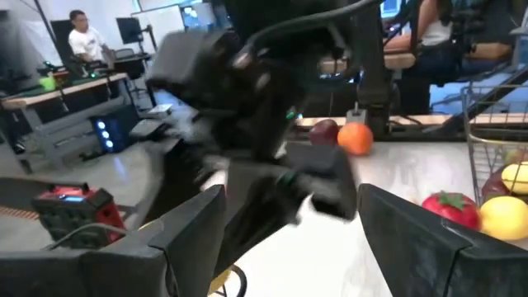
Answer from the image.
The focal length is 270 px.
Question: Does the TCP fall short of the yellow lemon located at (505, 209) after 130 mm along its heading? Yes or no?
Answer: yes

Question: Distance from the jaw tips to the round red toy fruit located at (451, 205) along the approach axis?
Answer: 19.2 cm forward.

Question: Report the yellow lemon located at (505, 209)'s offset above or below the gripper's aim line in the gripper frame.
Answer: 12.9 cm down.

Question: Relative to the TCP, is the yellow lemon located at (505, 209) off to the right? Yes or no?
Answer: yes

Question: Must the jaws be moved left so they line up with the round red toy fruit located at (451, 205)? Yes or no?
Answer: no

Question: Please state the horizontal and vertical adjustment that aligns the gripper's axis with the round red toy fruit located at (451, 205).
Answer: 22.0 cm right and 12.2 cm down.

